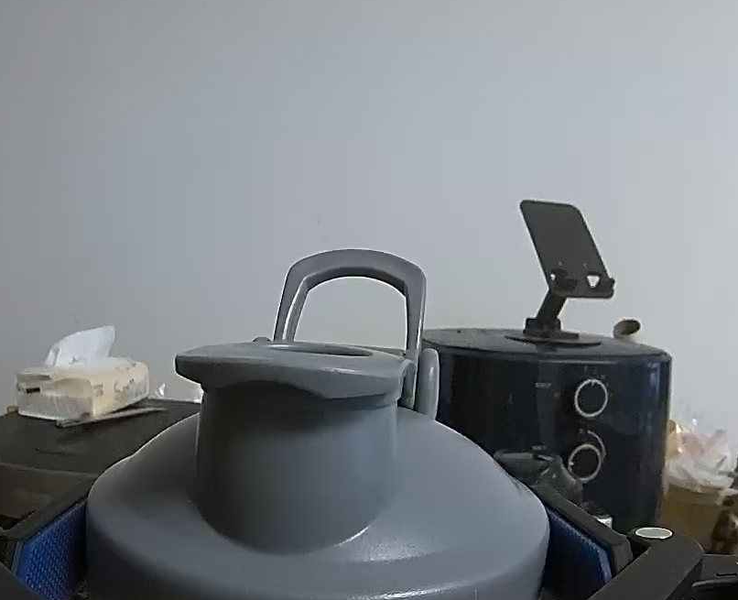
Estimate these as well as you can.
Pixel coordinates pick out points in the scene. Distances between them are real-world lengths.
What is the direct line distance between pixel (200, 75) and pixel (21, 405)?
59.2 cm
For this photo, is pixel (21, 405) or pixel (298, 550) closer to the camera?
Pixel (298, 550)
Can you measure pixel (408, 10) to pixel (520, 21)?
18.3 cm
distance camera pixel (325, 198)
99.5 cm
Pixel (408, 10) — depth?
100.2 cm
I'd like the distance from the camera to pixel (53, 187).
94.7 cm
What distance separates pixel (200, 75) from the camera?
97.0 cm
Please give distance of pixel (53, 187) from pixel (298, 550).
99.6 cm
